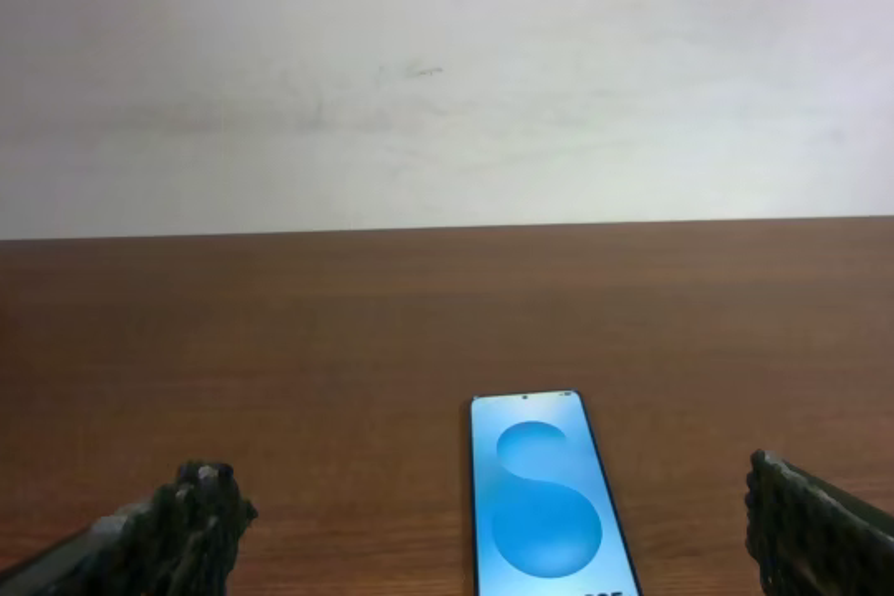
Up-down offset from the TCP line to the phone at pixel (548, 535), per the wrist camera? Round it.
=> 6 inches down
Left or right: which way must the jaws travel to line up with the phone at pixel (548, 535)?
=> Right
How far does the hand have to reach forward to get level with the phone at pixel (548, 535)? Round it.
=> 5 inches
